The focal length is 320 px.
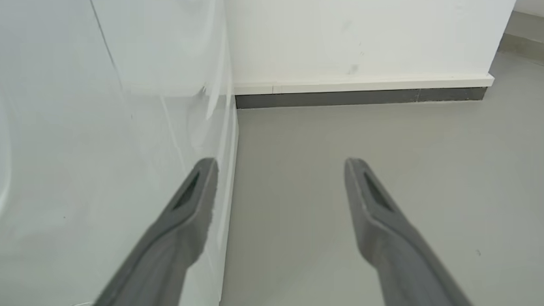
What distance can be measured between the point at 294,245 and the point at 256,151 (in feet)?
0.894

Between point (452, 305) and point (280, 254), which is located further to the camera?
point (280, 254)

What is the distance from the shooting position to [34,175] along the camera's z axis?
23.2 centimetres

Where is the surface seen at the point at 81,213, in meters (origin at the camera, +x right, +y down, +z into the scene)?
(-0.156, 0.049, 0.262)

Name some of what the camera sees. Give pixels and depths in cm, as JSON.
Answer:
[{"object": "washing machine", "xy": [56, 146], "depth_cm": 21.4}]

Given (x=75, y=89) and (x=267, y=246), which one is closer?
(x=75, y=89)

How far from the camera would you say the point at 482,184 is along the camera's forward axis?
2.220ft

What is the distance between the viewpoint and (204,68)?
1.417 ft

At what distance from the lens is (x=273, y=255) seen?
569 millimetres

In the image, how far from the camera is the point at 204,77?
0.429 metres

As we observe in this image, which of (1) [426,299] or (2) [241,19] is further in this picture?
(2) [241,19]

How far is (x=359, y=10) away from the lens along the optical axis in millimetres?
743

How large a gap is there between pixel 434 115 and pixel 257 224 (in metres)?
0.579

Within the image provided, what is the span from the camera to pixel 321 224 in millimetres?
615

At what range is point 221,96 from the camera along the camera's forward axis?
58.2 centimetres

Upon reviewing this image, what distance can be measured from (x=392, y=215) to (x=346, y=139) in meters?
0.735

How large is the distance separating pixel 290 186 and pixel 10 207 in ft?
1.658

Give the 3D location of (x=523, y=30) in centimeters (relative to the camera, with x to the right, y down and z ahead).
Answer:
(92.5, -44.9, 114.1)
